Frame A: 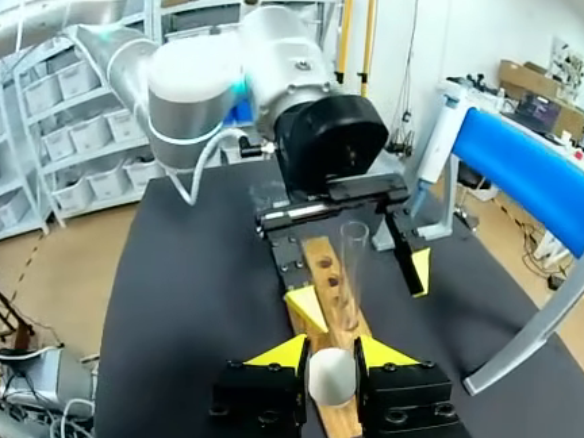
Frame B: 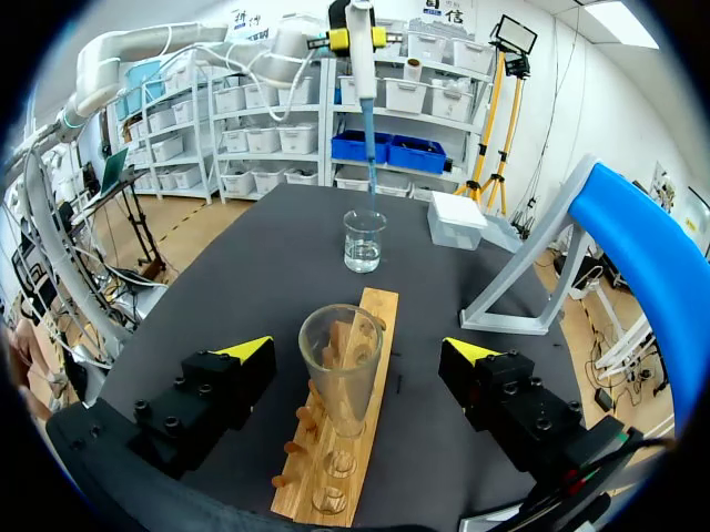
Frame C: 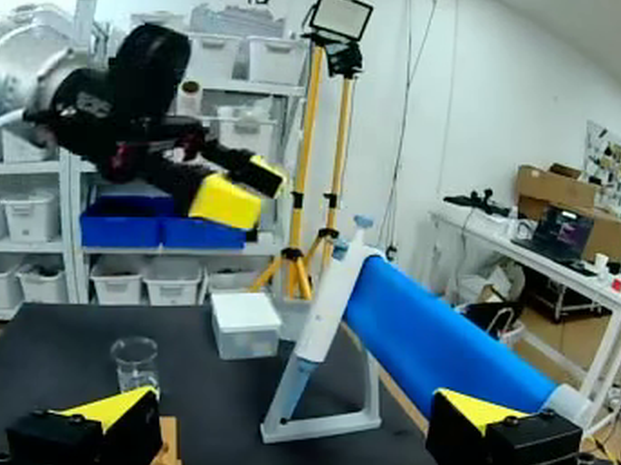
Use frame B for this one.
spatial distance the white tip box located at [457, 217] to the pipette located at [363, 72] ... 32cm.
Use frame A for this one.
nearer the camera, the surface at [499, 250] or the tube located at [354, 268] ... The tube located at [354, 268].
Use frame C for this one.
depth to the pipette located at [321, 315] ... 35cm.
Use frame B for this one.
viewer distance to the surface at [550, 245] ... 198cm.
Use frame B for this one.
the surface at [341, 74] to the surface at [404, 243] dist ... 181cm.
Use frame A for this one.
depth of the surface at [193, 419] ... 26cm.
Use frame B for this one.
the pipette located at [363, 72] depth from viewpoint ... 19cm.
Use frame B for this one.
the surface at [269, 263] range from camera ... 38cm.
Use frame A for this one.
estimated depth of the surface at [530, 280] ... 126cm.
